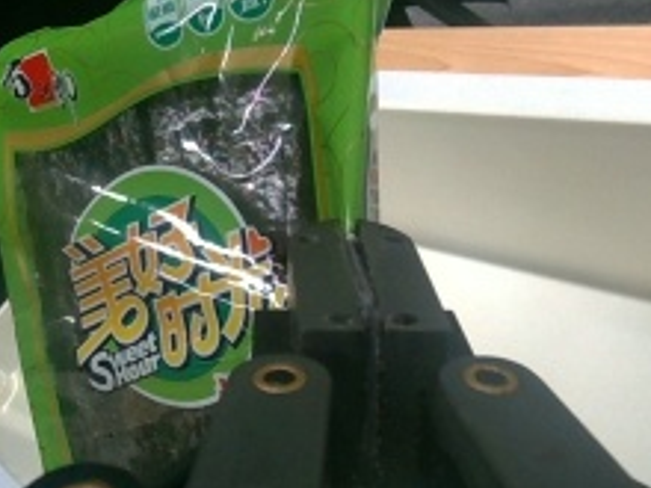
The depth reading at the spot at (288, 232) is 124 millimetres.
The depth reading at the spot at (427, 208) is 286 millimetres.
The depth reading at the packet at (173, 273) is 131 millimetres.
